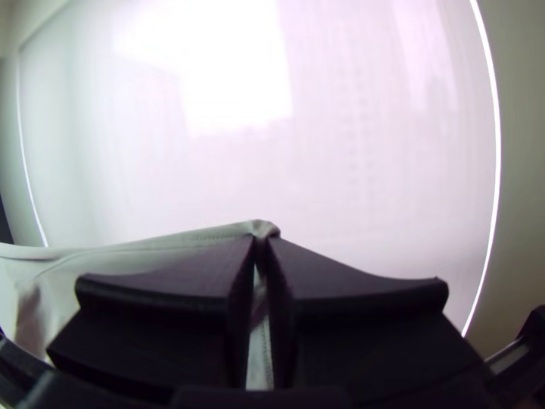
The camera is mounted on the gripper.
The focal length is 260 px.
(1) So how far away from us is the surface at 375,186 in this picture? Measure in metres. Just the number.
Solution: 0.623
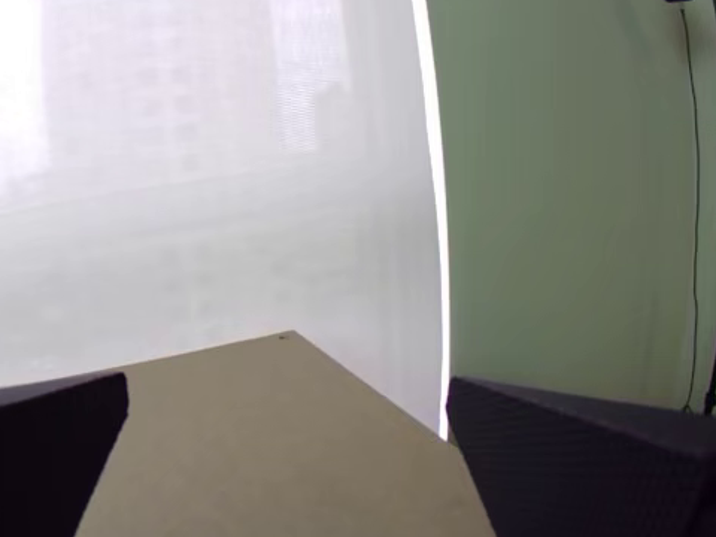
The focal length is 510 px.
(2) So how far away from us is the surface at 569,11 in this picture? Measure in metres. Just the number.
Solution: 0.855
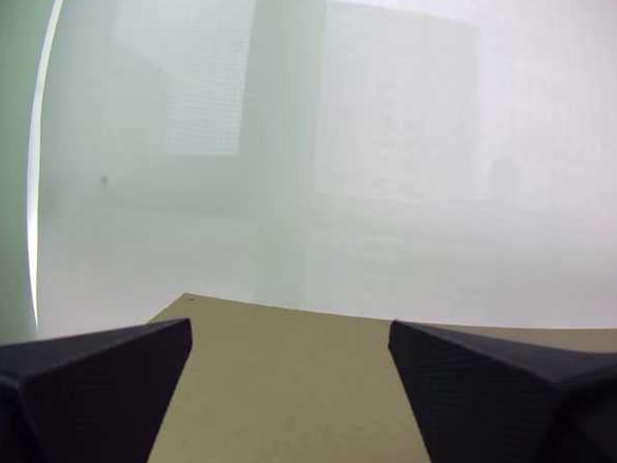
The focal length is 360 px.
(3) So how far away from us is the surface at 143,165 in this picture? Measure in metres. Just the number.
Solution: 0.576
